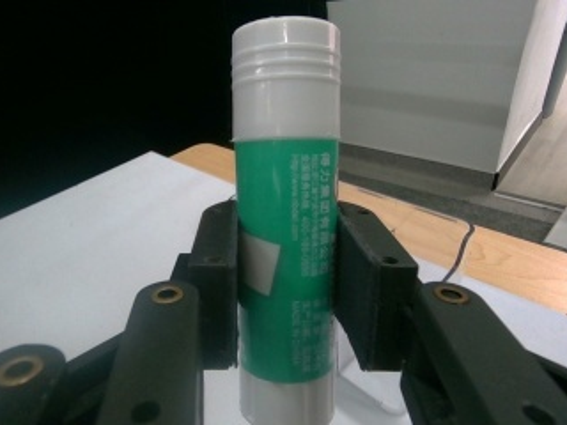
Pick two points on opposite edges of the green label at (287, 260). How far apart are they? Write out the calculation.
Real span ≈ 5.7 cm
Endpoints: (287, 140), (287, 381)
Span in pixels = 381 − 140 = 241 px
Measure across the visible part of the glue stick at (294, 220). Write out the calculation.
Real span ≈ 2.3 cm
Endpoints: (240, 220), (335, 220)
Span in pixels = 335 − 240 = 95 px
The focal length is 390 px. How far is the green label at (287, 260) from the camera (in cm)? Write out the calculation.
Distance = focal length × real span ÷ span in pixels = 390 × 5.7 ÷ 241 = 9.2 cm
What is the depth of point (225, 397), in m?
0.240
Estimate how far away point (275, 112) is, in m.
0.086
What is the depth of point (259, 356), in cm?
9.4
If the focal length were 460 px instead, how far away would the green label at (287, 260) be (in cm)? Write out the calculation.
Distance = focal length × real span ÷ span in pixels = 460 × 5.7 ÷ 241 = 10.9 cm
